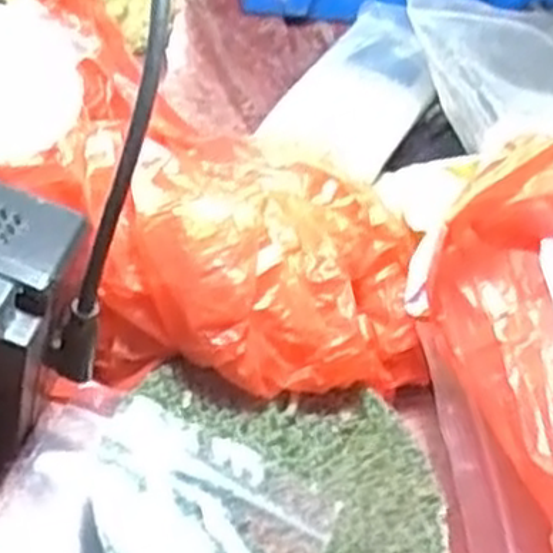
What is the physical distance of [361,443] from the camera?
33.7cm

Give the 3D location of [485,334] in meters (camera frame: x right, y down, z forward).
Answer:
(0.063, 0.017, 0.317)

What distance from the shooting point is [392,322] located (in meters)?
0.362

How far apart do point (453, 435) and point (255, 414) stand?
2.52 inches

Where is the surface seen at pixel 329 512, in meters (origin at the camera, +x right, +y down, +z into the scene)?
(0.016, 0.072, 0.317)

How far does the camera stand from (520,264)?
0.336 m

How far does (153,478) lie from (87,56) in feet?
0.534

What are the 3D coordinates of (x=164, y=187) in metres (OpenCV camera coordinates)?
(-0.036, -0.029, 0.322)

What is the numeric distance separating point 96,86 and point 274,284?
117mm

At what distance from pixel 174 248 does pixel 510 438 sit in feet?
0.377

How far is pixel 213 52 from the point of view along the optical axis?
19.55 inches

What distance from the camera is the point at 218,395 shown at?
334mm

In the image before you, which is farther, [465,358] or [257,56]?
[257,56]

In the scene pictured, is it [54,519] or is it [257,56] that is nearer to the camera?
[54,519]

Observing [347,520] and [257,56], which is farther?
[257,56]

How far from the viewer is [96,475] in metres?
0.308

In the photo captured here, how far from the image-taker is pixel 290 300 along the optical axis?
329mm

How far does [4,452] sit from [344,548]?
10.7 cm

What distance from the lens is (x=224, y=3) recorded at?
52.4 centimetres

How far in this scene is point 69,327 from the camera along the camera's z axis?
0.980 ft

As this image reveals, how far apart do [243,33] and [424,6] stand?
0.406ft
